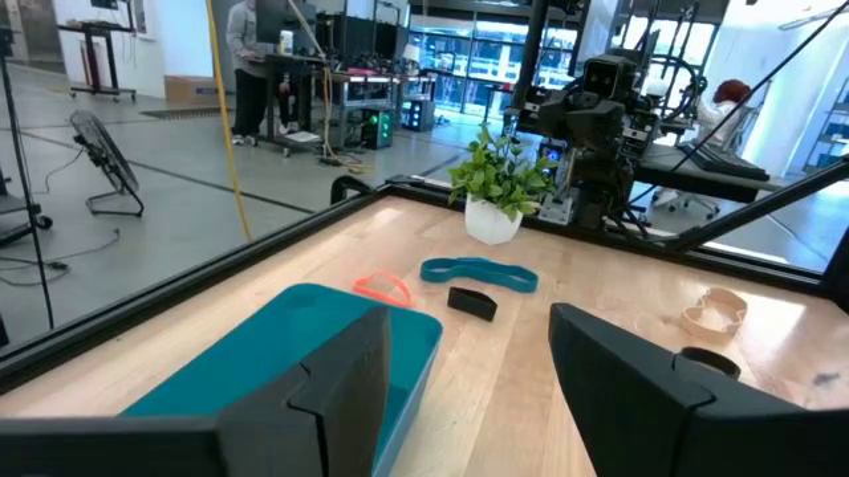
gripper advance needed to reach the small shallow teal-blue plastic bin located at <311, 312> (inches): 8.0
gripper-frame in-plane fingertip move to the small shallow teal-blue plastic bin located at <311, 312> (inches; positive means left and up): 4.1, -4.4
